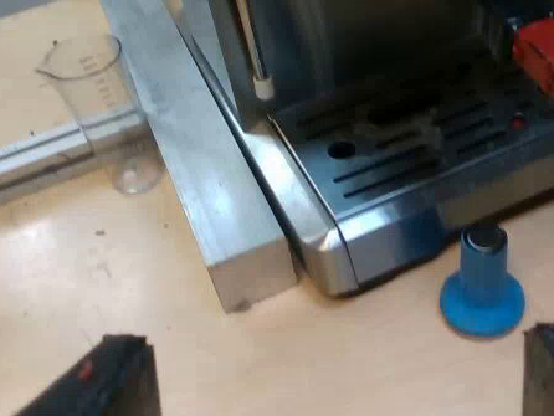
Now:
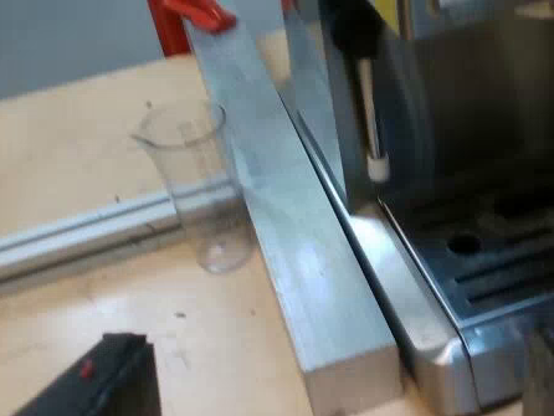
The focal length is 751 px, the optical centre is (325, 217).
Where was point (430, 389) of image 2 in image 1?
[317, 274]
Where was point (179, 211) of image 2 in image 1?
[90, 140]
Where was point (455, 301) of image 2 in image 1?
[333, 197]
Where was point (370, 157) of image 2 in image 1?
[255, 78]
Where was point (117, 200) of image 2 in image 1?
[31, 134]
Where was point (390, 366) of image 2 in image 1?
[283, 258]
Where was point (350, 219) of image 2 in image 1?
[244, 135]
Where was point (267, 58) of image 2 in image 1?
out of view
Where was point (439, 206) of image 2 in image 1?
[321, 119]
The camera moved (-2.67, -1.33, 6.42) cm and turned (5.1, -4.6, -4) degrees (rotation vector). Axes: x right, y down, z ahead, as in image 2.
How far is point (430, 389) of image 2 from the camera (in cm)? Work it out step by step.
Same point in image 1: (317, 274)
Lens distortion: small
Corrected for the turn = (317, 274) rotated by (-5.1, 4.6, 4) degrees = (371, 343)
Disparity in x = 371 − 430 = -59 px
Pixels from centre = 371 − 325 = 46 px
Depth = (focal length × move right − pixels from centre × move ahead) ÷ disparity = (751 × (-2.67) − 46 × 6.42) ÷ (-59) = (-2005.17 − 295.32) ÷ (-59) = -2300.49 ÷ (-59) = 39.0 cm
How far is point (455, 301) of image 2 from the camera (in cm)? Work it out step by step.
Same point in image 1: (333, 197)
Lens distortion: small
Corrected for the turn = (333, 197) rotated by (-5.1, 4.6, 4) degrees = (393, 267)
Disparity in x = 393 − 455 = -62 px
Pixels from centre = 393 − 325 = 68 px
Depth = (focal length × move right − pixels from centre × move ahead) ÷ disparity = (751 × (-2.67) − 68 × 6.42) ÷ (-62) = (-2005.17 − 436.56) ÷ (-62) = -2441.73 ÷ (-62) = 39.4 cm
